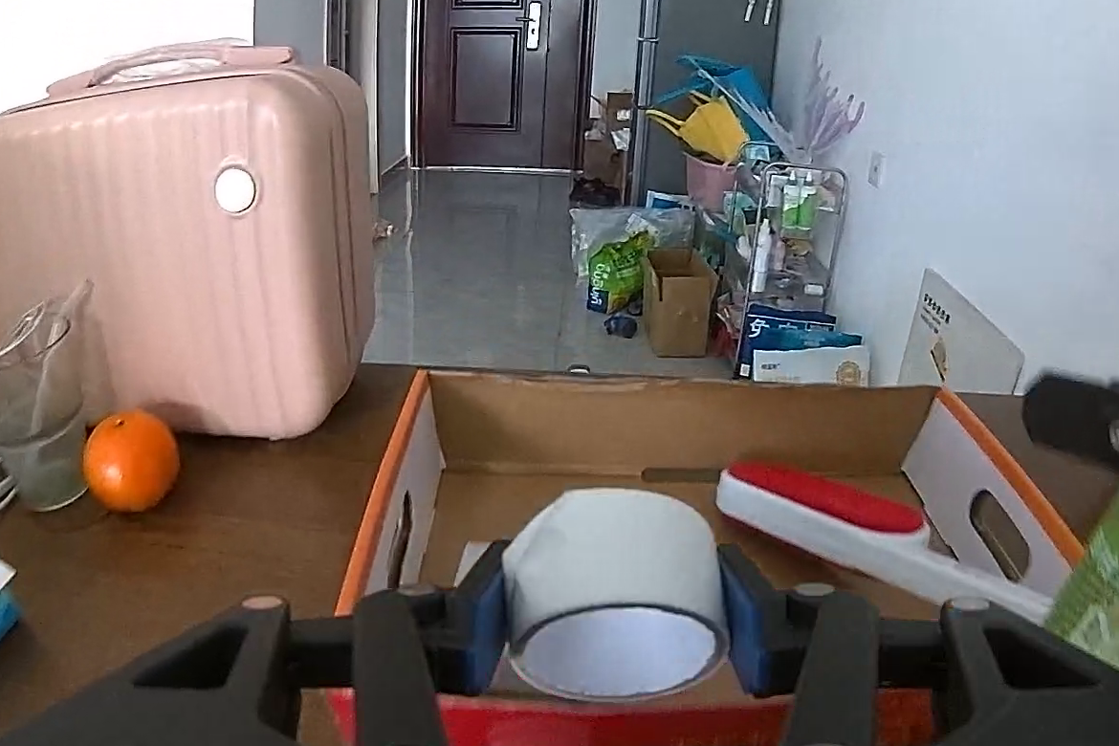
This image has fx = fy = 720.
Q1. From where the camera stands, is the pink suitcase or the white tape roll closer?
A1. The white tape roll.

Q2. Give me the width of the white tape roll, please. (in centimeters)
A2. 3.8 centimeters.

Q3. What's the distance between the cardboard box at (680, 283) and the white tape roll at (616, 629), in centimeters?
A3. 215.5 centimeters.

